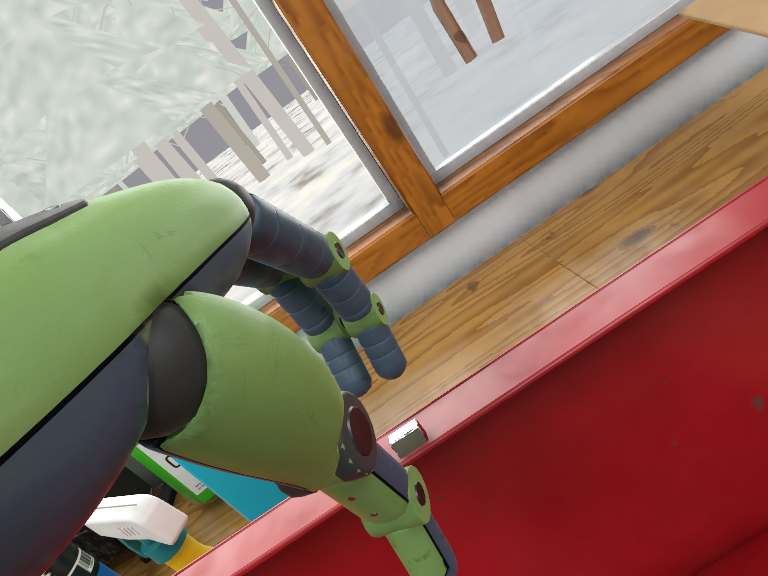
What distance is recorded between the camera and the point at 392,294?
951mm

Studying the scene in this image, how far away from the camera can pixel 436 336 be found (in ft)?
2.736

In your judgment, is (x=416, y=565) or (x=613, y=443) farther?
(x=613, y=443)

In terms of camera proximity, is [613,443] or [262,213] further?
[613,443]

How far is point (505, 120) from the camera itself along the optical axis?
91.2cm

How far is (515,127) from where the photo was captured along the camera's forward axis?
2.987 ft

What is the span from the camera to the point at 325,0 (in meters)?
0.778

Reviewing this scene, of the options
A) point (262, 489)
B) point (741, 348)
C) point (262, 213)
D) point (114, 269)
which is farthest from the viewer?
point (262, 489)

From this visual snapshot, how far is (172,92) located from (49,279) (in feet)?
27.439

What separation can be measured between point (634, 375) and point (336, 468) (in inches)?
6.80

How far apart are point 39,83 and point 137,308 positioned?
8.205 m

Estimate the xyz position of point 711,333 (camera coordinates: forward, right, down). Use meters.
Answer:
(0.230, 0.150, 0.021)

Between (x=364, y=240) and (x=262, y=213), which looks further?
(x=364, y=240)

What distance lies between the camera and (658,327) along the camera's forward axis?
22.6 cm

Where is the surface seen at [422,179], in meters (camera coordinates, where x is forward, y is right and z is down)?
(0.857, 0.066, -0.186)

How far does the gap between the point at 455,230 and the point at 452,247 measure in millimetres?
33

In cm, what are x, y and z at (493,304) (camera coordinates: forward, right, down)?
(81.2, 17.7, 2.7)

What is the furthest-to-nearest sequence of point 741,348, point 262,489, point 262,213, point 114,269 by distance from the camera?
point 262,489 → point 741,348 → point 262,213 → point 114,269

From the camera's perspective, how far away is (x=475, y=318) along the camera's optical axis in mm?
810

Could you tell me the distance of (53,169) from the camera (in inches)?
272.09

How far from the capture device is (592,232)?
0.809 metres

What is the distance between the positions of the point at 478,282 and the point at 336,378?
2.328 feet

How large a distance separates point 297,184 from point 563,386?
7544mm
